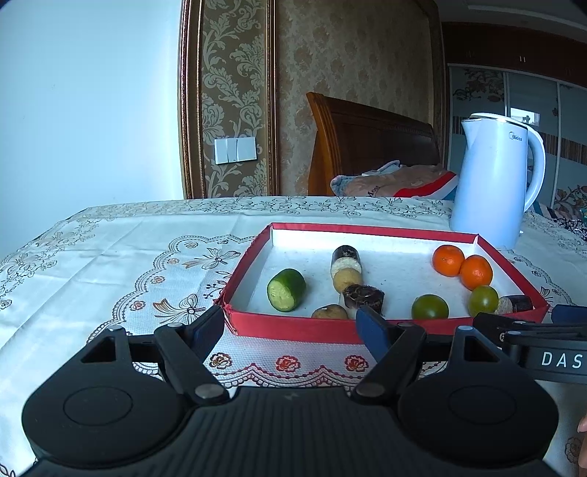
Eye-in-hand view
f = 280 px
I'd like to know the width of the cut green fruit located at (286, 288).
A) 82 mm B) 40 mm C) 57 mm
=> B)
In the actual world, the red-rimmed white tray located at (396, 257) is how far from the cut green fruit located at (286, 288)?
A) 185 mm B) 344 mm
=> A)
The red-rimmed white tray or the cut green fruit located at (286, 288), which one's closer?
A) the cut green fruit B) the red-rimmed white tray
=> A)
